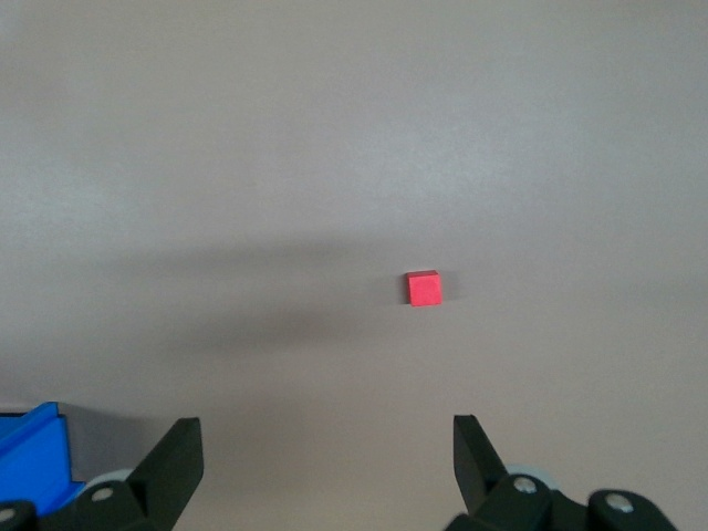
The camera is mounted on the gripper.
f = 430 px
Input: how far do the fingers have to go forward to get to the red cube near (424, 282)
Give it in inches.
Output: Estimated 13.3 inches.
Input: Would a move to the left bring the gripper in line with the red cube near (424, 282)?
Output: no
